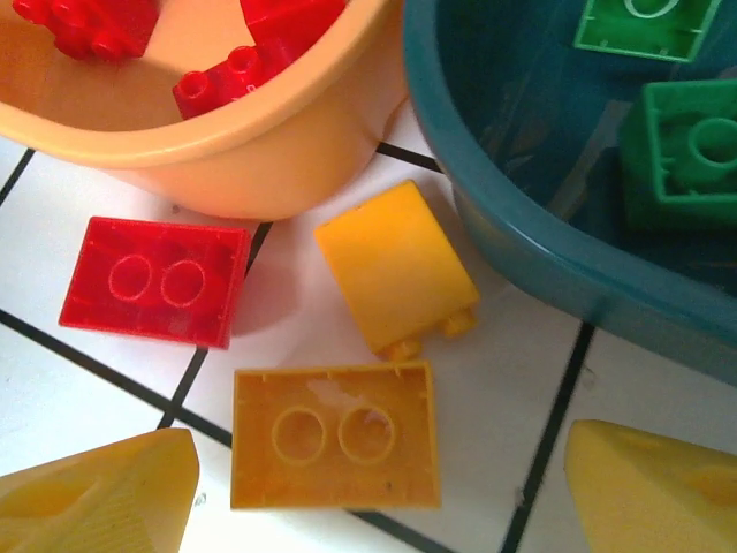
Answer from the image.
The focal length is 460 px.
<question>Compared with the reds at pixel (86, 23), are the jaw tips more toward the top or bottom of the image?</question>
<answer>bottom</answer>
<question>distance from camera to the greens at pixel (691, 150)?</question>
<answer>~10.6 cm</answer>
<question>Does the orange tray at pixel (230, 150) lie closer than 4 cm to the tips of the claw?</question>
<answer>no</answer>
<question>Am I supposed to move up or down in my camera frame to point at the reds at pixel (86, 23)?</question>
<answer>up</answer>
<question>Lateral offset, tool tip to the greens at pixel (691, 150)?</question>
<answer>7.4 cm right</answer>
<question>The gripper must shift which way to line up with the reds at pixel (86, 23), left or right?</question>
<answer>left</answer>
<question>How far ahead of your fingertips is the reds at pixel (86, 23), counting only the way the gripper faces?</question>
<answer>~10.4 cm</answer>
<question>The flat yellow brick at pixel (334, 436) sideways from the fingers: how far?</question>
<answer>1.0 cm left</answer>
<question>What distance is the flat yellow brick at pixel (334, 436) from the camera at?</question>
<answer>~10.6 cm</answer>
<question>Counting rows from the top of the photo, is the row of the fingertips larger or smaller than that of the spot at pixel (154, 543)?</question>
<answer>smaller</answer>
